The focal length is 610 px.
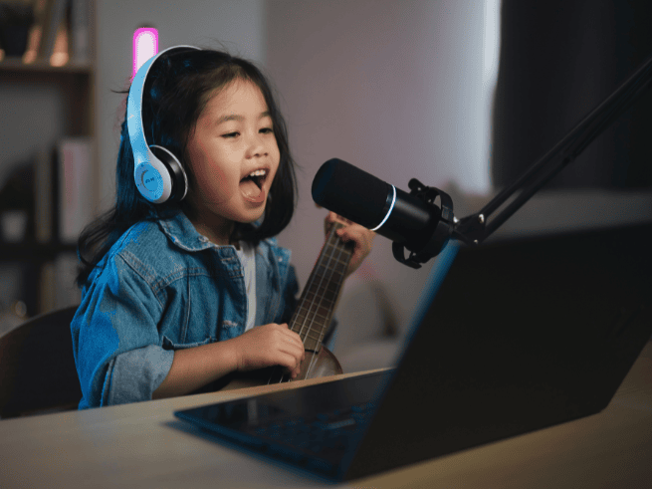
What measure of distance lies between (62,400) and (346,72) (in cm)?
198

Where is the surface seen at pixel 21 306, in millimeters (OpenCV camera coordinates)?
(-1145, 232, 2295)

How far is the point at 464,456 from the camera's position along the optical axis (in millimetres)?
413

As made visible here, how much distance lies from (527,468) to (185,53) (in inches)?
33.9

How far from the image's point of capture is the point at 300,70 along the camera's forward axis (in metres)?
2.72

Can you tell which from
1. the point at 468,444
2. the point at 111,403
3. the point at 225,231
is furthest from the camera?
the point at 225,231

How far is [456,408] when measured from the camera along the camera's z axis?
1.29 ft

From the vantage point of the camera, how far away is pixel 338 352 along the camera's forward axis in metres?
2.15

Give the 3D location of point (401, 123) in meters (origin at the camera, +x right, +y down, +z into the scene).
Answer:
(0.31, -0.49, 2.46)

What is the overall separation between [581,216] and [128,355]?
1.50 m

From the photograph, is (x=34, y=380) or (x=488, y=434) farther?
(x=34, y=380)

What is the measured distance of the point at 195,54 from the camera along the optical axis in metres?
1.02

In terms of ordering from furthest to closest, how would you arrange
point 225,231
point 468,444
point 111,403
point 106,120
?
point 106,120, point 225,231, point 111,403, point 468,444

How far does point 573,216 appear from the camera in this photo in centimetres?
187

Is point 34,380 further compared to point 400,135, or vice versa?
point 400,135

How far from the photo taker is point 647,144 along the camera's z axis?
1.70m

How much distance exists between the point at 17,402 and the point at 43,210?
1.50 meters

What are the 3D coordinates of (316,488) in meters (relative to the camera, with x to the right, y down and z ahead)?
(-0.01, 0.15, 0.36)

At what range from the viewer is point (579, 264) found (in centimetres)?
39

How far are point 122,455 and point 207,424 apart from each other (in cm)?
6

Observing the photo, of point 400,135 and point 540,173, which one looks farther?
point 400,135

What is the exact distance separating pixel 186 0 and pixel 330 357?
2139 millimetres

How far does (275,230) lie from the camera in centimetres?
115
